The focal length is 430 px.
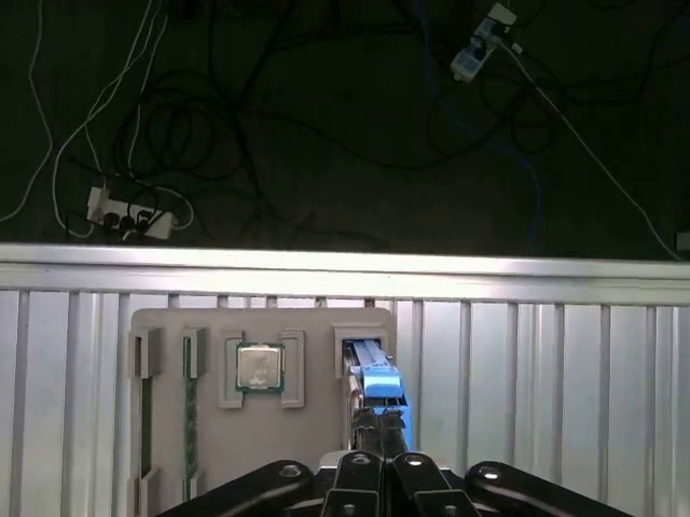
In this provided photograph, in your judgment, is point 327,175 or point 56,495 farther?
point 327,175

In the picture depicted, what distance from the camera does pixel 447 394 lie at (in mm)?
349

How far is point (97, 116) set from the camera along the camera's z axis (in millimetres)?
1182

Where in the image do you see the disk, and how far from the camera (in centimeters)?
(376, 383), 19.0 centimeters

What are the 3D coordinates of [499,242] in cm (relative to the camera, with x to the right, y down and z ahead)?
(43.8, -5.9, 120.3)

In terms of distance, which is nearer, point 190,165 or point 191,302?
point 191,302

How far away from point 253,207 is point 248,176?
8.8 centimetres

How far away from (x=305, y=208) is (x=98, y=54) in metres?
0.729

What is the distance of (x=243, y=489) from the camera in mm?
104

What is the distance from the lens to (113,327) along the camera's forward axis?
0.340 meters

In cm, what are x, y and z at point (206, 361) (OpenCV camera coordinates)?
(-10.8, 7.6, 33.2)

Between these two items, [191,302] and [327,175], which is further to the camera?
[327,175]

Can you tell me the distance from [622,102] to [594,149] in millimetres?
160

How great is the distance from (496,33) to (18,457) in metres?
1.345

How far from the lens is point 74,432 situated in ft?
1.107

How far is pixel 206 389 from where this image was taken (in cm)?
33.5

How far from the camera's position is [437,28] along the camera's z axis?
1185 millimetres

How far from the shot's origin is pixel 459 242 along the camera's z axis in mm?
1199
